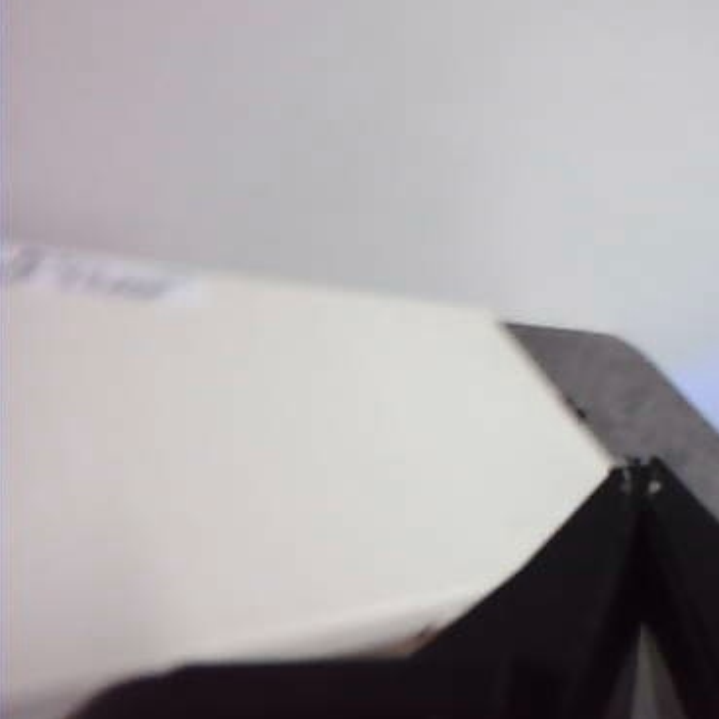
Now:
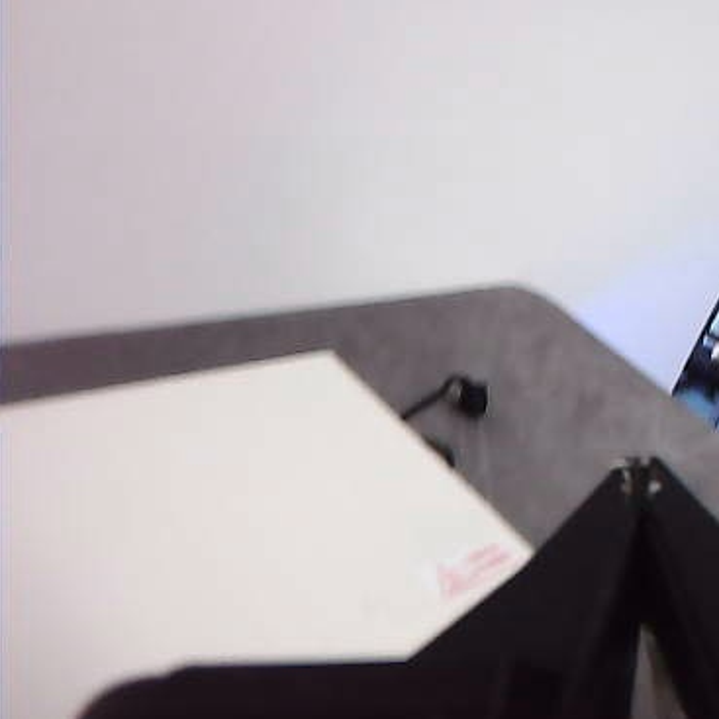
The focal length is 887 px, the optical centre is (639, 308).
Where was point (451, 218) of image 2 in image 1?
[573, 254]
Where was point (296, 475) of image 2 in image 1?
[456, 400]
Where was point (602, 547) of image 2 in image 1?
on the gripper
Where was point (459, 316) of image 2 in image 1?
[562, 350]
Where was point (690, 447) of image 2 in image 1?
out of view
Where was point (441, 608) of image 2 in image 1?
hidden
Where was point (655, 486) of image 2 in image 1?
on the gripper
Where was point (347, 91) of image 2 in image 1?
[514, 109]
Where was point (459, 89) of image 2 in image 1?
[610, 130]
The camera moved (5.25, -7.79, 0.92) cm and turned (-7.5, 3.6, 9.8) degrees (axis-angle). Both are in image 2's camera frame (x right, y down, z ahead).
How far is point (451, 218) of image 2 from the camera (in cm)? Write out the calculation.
Same point in image 1: (573, 254)
Lens distortion: small
With the camera's turn undone = (573, 254) rotated by (7.5, -3.6, -9.8) degrees = (497, 153)
Disparity in y = 153 - 218 = -65 px
Pixels from centre = 153 - 308 = -155 px
Depth = (focal length × move down - pixels from centre × move ahead) / disparity = (887 × (-7.79) - (-155) × 0.92) / (-65) = (-6909.73 - (-142.6)) / (-65) = -6767.13 / (-65) = 104.1 cm
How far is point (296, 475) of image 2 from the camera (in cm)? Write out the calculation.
Same point in image 1: (456, 400)
Lens distortion: small
With the camera's turn undone = (456, 400) rotated by (7.5, -3.6, -9.8) degrees = (407, 319)
Disparity in y = 319 - 475 = -156 px
Pixels from centre = 319 - 308 = 11 px
Depth = (focal length × move down - pixels from centre × move ahead) / disparity = (887 × (-7.79) - 11 × 0.92) / (-156) = (-6909.73 - 10.12) / (-156) = -6919.85 / (-156) = 44.4 cm
